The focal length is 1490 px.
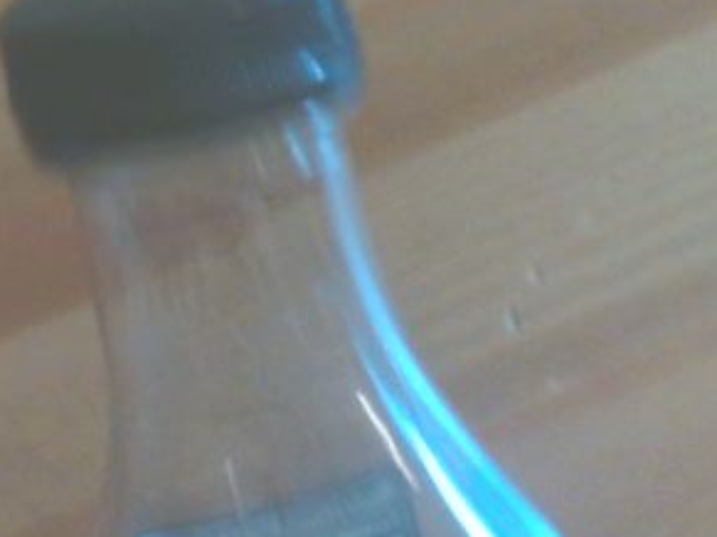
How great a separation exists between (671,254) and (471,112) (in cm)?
4.9

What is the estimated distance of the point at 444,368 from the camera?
0.988 feet

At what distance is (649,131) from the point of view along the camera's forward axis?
0.318 meters

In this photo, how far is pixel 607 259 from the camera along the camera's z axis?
310 mm

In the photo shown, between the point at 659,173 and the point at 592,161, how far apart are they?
1.3cm

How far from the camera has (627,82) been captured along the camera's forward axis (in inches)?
12.63

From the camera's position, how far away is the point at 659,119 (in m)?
0.319

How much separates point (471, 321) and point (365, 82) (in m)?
0.056

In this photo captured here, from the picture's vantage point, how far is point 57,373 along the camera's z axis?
29.5 centimetres

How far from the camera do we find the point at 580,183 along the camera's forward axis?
31.4 cm

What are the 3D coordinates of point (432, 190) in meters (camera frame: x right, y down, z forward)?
(0.015, -0.016, 0.311)

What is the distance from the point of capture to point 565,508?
0.295 metres

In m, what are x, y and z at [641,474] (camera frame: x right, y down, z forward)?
(0.054, 0.039, 0.298)

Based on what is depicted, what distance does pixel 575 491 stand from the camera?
0.296 metres

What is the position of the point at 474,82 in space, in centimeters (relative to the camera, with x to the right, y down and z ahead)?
(2.4, -3.9, 31.9)
